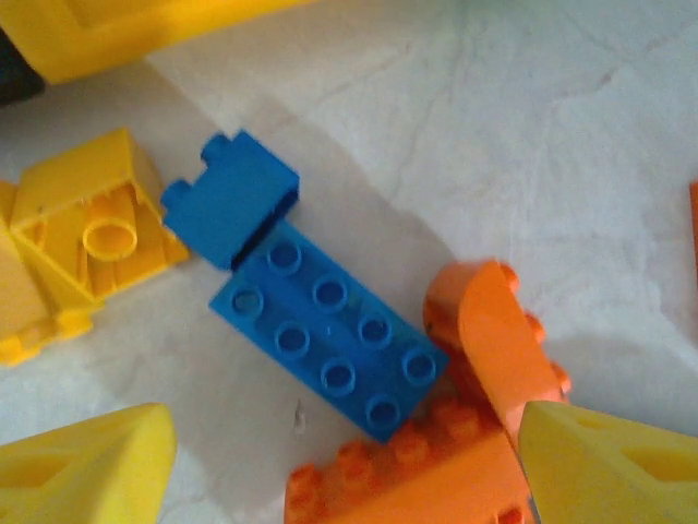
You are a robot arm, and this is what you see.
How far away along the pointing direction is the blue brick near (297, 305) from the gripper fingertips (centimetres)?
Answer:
3.3
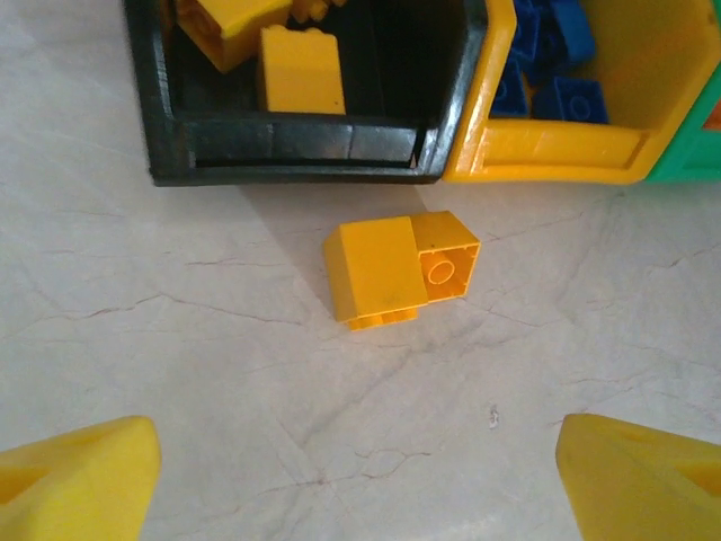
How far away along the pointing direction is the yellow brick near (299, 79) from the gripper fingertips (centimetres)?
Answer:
12.9
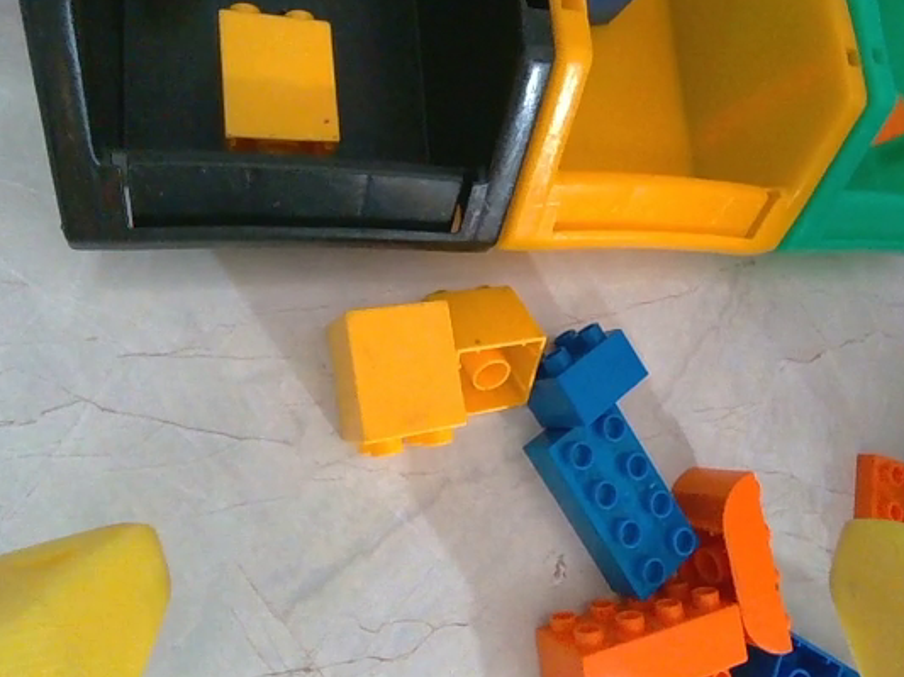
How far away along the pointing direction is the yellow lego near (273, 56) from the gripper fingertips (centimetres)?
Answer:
13.6
